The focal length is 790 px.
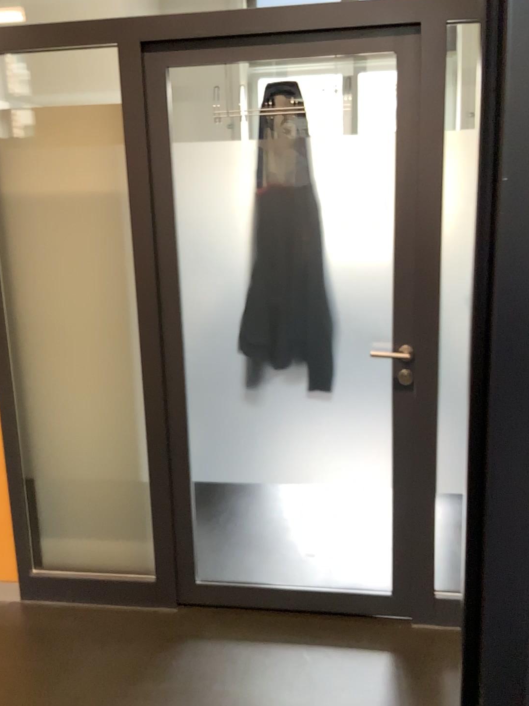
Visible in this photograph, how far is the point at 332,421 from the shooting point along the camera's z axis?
281cm

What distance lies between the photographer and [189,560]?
10.1 ft

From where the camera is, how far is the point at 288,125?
2.69m

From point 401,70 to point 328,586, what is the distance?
1.92m

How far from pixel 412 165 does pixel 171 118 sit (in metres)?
0.82

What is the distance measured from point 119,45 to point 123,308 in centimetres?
90

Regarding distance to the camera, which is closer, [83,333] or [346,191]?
[346,191]

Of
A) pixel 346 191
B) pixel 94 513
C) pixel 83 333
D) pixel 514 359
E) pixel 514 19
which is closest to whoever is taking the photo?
pixel 514 19

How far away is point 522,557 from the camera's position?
0.82 metres

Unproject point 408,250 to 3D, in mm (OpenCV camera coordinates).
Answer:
(480, -342, 2625)

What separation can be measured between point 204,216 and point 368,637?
5.25ft

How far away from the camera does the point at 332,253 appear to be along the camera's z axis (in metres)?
2.69

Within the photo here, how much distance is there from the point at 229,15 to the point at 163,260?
2.71 ft

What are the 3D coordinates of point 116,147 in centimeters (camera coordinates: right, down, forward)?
(-53, -73, 279)

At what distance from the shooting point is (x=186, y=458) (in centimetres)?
291

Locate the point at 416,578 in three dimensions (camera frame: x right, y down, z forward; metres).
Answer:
(0.56, 0.84, 2.89)

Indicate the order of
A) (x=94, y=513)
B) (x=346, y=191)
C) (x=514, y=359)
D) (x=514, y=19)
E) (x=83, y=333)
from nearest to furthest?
(x=514, y=19)
(x=514, y=359)
(x=346, y=191)
(x=83, y=333)
(x=94, y=513)

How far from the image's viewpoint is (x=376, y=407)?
2776 mm

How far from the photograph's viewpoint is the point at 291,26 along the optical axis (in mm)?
2507

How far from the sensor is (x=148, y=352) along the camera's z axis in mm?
2813

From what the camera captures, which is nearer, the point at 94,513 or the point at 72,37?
the point at 72,37

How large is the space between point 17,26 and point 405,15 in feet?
4.35

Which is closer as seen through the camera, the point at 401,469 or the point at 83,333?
the point at 401,469
